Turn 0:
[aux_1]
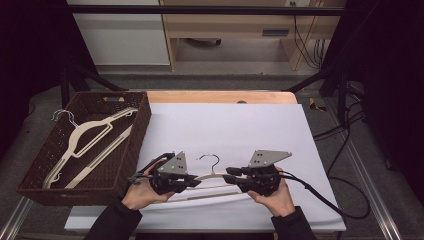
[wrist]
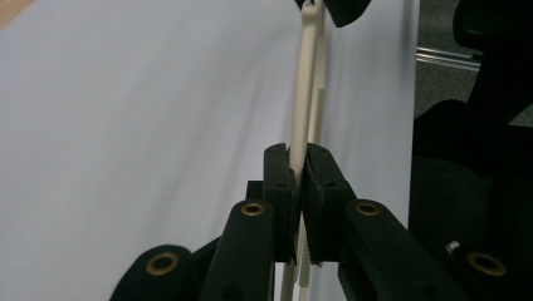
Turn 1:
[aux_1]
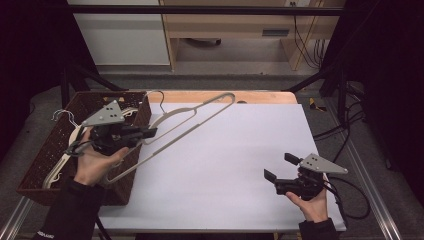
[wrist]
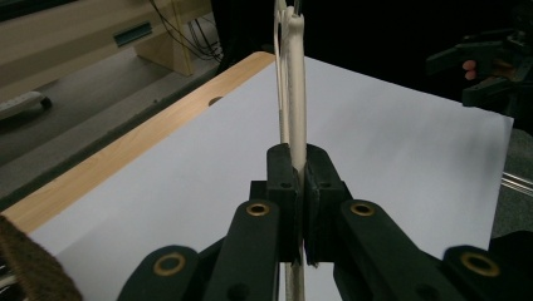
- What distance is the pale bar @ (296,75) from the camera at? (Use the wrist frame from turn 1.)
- 8.5 cm
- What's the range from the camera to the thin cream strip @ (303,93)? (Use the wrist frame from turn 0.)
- 8.7 cm
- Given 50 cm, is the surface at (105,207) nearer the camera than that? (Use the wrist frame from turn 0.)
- Yes
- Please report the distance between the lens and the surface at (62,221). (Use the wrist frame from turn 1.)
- 37.9 cm
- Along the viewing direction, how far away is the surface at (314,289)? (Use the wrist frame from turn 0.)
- 19.2 cm
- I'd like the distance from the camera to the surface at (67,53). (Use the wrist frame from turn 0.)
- 31.9 cm
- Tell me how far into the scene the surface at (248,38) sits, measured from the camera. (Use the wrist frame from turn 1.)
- 153.7 cm
